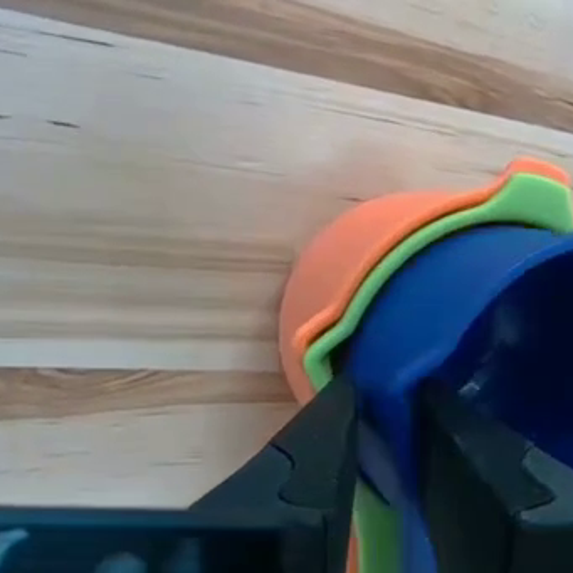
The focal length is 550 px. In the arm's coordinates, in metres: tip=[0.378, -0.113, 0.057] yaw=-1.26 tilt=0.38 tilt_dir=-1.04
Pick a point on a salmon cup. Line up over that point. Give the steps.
Salmon cup: pixel (318, 278)
Spot straight below the gripper: (389, 402)
Gap right in the picture ≈ 0.000 m
Gap up in the picture ≈ 0.017 m
Picture right, in the arm's axes = (cos(yaw), sin(yaw)) = (cos(-1.26), sin(-1.26)) = (0.306, -0.952)
Picture up, in the arm's axes = (-sin(yaw), cos(yaw)) = (0.952, 0.306)
Move = gap right × picture right + gap up × picture up = 0.000 × (0.306, -0.952) + 0.017 × (0.952, 0.306) = (0.016, 0.005) m
Target = tip + move = (0.378, -0.113) + (0.016, 0.005) = (0.394, -0.108) m
Distance to move = √(0.016² + 0.005²) = 0.017 m
Lined up already (within 0.02 m)? 0.017 < 0.02, so yes
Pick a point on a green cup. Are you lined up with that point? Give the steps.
Green cup: pixel (513, 212)
Spot straight below the gripper: (389, 402)
Gap right in the picture ≈ 0.036 m
Gap up in the picture ≈ 0.036 m
Picture right, in the arm's axes = (cos(yaw), sin(yaw)) = (cos(-1.26), sin(-1.26)) = (0.306, -0.952)
Picture up, in the arm's axes = (-sin(yaw), cos(yaw)) = (0.952, 0.306)
Move = gap right × picture right + gap up × picture up = 0.036 × (0.306, -0.952) + 0.036 × (0.952, 0.306) = (0.045, -0.023) m
Target = tip + move = (0.378, -0.113) + (0.045, -0.023) = (0.423, -0.136) m
Distance to move = √(0.045² + (-0.023)²) = 0.051 m
Lined up (within 0.02 m)? 0.051 ≥ 0.02, so no
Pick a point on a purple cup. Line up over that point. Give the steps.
Purple cup: pixel (536, 363)
Spot straight below the gripper: (389, 402)
Gap right in the picture ≈ 0.063 m
Gap up in the picture ≈ -0.011 m, after correcting for the viewing angle (in raw pixels, the point is above the landing spot)
Picture right, in the arm's axes = (cos(yaw), sin(yaw)) = (cos(-1.26), sin(-1.26)) = (0.306, -0.952)
Picture up, in the arm's axes = (-sin(yaw), cos(yaw)) = (0.952, 0.306)
Move = gap right × picture right + gap up × picture up = 0.063 × (0.306, -0.952) + (-0.011) × (0.952, 0.306) = (0.009, -0.063) m
Target = tip + move = (0.378, -0.113) + (0.009, -0.063) = (0.387, -0.176) m
Distance to move = √(0.009² + (-0.063)²) = 0.064 m
Lined up already (within 0.02 m)? 0.064 ≥ 0.02, so no
